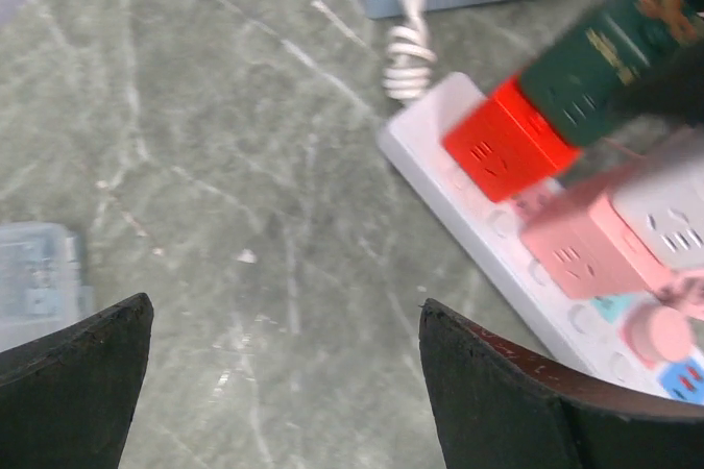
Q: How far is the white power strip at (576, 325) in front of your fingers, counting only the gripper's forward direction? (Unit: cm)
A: 7.1
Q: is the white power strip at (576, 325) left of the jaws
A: no
